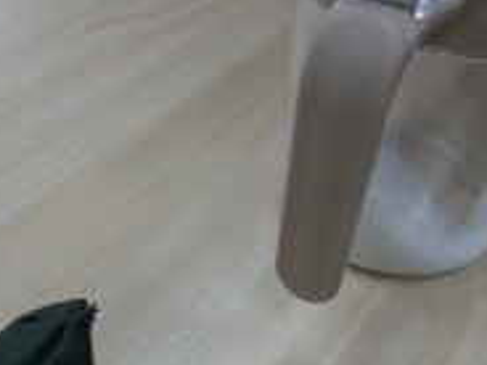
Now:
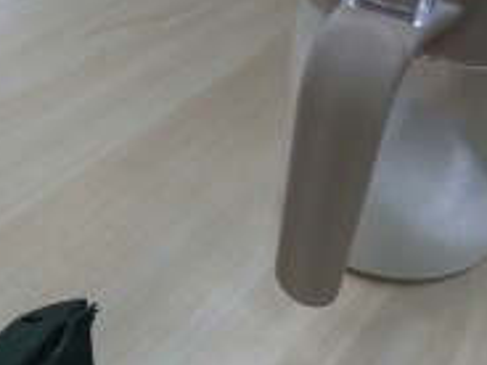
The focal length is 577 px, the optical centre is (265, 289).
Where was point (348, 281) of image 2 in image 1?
[348, 277]
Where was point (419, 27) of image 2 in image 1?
[421, 19]
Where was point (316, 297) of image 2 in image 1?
[317, 292]
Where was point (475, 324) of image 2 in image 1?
[477, 319]
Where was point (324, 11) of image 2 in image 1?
[324, 5]
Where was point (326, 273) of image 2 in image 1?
[328, 268]
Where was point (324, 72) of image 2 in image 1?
[323, 65]
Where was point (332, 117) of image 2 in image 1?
[332, 111]
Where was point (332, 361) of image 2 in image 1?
[333, 357]
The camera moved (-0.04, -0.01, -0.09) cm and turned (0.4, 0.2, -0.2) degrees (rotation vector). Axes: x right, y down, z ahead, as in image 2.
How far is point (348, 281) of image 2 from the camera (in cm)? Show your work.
In image 1: (348, 277)
Lens distortion: small
With the camera's turn undone = (348, 277) rotated by (-0.4, -0.2, 0.2) degrees = (346, 281)
Parallax in x = 346 - 348 = -2 px, too small to triangulate
Estimated depth ≈ 18.3 cm
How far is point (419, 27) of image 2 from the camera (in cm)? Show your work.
In image 1: (421, 19)
Lens distortion: small
With the camera's turn undone = (421, 19) rotated by (-0.4, -0.2, 0.2) degrees = (419, 25)
Parallax in y = 25 - 27 = -2 px, too small to triangulate
Estimated depth ≈ 10.7 cm
